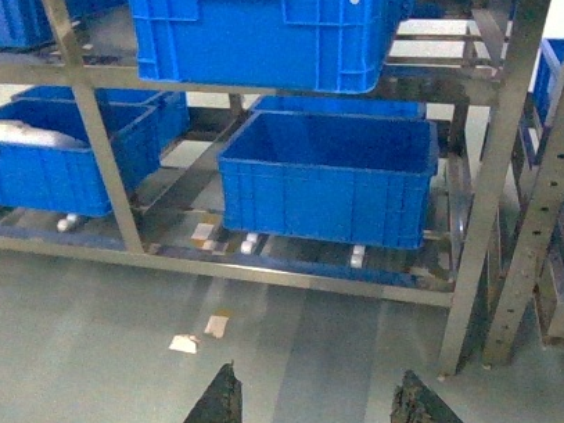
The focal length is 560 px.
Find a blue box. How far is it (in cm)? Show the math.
Position in the image: (341, 178)
Opposite edges: (220, 167), (428, 186)
Apparent size = sqrt((428 - 220)^2 + (186 - 167)^2) = 209 px
Physical size ≈ 41.0 cm
Depth = focal length * physical size / apparent size = 560 * 41.0 / 209 = 109.9 cm
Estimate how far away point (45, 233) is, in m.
1.255
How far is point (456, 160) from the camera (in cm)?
148.6
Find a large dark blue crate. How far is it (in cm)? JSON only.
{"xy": [27, 176], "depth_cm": 127.7}
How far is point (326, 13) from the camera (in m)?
0.635
